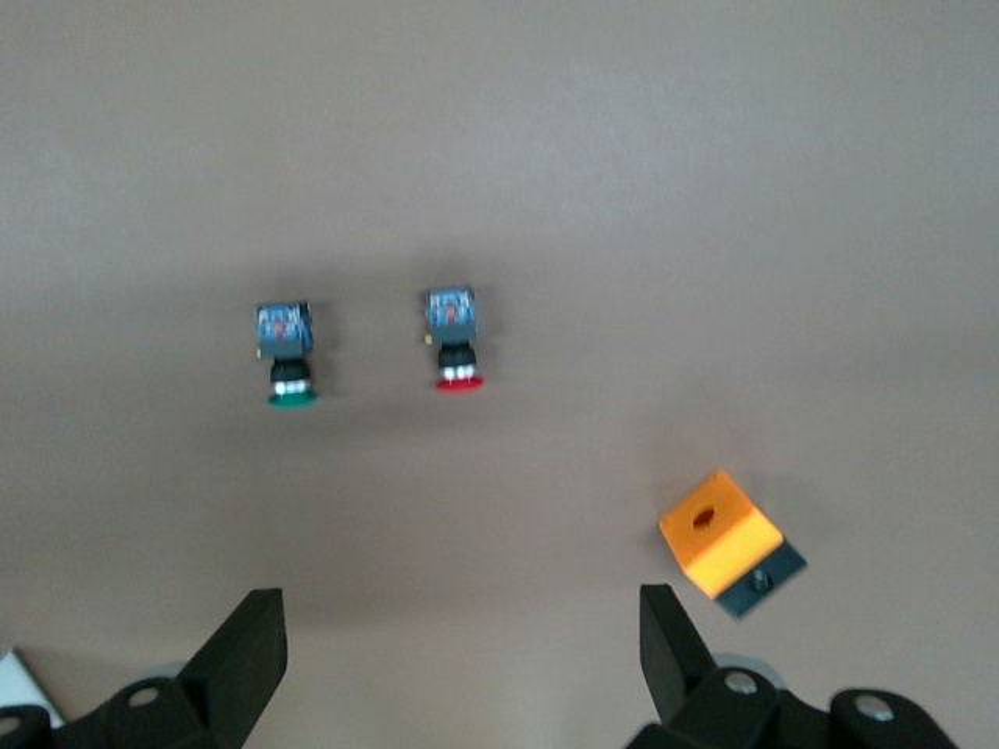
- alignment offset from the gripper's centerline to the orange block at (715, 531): Right 17 centimeters and down 9 centimeters.
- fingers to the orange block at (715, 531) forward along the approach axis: 28 centimeters.
